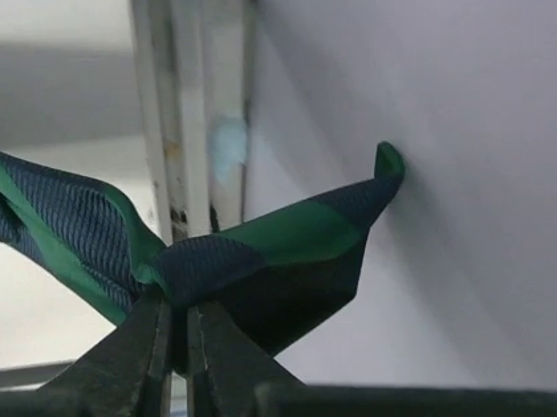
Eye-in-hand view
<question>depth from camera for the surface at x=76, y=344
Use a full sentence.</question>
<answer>The camera depth at the surface at x=76, y=344 is 0.31 meters.</answer>
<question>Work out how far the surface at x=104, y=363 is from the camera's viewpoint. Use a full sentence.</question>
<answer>The surface at x=104, y=363 has a depth from the camera of 0.08 meters.</answer>
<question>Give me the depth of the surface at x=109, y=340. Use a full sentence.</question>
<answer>Looking through the camera, the surface at x=109, y=340 is about 0.09 meters away.</answer>
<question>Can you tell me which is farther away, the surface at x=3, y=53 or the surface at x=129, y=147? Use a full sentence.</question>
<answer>Of the surface at x=3, y=53 and the surface at x=129, y=147, the more remote from the camera is the surface at x=129, y=147.</answer>
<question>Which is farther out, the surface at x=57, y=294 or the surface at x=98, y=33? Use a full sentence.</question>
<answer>Of the surface at x=57, y=294 and the surface at x=98, y=33, the one sitting further away is the surface at x=57, y=294.</answer>
